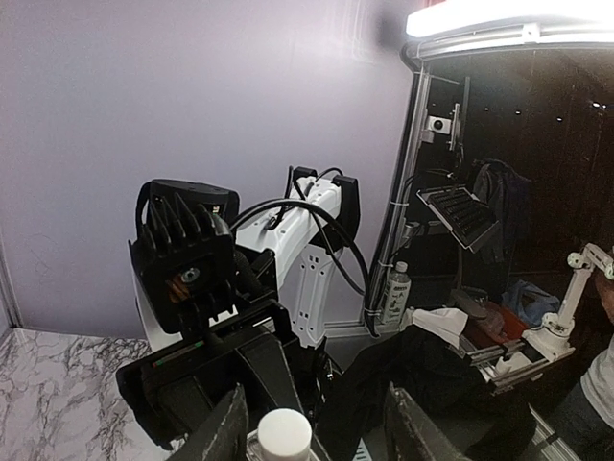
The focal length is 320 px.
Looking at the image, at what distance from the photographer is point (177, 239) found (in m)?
0.101

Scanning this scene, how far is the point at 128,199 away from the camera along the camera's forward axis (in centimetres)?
61.9

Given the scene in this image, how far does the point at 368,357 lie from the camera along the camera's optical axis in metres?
0.668

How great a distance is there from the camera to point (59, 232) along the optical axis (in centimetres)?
59.6

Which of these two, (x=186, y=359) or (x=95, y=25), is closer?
(x=186, y=359)

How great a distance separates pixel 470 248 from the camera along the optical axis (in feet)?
2.174

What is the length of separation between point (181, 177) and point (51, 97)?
360mm

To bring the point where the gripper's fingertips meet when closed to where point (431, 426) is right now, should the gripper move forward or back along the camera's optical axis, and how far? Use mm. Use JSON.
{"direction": "back", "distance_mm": 26}

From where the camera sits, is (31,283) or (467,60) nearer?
(467,60)

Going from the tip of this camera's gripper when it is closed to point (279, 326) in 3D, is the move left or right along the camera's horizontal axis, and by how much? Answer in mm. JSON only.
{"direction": "left", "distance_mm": 20}

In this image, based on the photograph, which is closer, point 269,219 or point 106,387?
point 269,219

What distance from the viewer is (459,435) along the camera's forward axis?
538 millimetres

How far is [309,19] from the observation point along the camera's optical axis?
1.886ft

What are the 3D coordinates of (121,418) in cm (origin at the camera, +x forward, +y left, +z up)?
(47.0, 36.0, -33.9)

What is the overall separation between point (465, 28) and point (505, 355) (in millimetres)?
856

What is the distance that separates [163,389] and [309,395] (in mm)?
537

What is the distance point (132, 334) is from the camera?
2.405 feet

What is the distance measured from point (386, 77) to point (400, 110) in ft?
0.284

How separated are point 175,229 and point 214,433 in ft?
0.215

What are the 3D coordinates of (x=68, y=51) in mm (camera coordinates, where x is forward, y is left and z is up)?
(464, 509, 386)

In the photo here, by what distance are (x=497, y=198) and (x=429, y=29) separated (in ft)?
3.630

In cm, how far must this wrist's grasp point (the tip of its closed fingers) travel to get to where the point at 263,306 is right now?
9.4

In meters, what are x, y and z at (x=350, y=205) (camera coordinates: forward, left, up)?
(0.452, -0.053, 0.045)

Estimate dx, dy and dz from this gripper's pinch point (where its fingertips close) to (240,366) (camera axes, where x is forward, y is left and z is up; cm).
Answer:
(5.4, 3.7, -1.0)

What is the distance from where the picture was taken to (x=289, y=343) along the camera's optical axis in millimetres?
187

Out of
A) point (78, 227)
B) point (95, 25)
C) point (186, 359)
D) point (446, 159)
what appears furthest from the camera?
point (446, 159)

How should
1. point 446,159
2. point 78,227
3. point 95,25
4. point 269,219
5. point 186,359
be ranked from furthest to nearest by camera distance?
point 446,159 > point 78,227 > point 95,25 > point 269,219 > point 186,359
